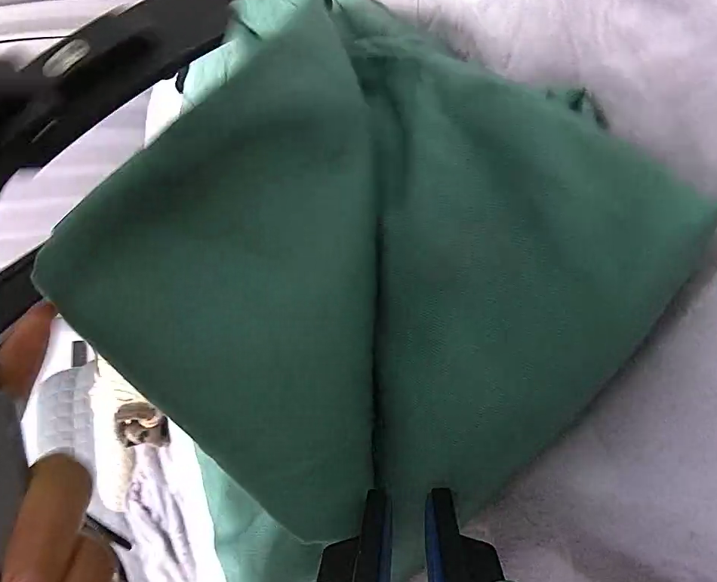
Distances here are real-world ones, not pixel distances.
est. distance the spot at [506, 203] to the spot at [422, 216]:
0.02 m
est. distance the spot at [296, 420] to the spot at [623, 361]:
0.08 m
est. distance the spot at [455, 170] to the spot at [306, 394]:
0.07 m
camera range to the spot at [623, 361]:
0.09 m
camera-to-spot at [296, 420] distance:
0.11 m
measured depth of the spot at [306, 394]:
0.11 m
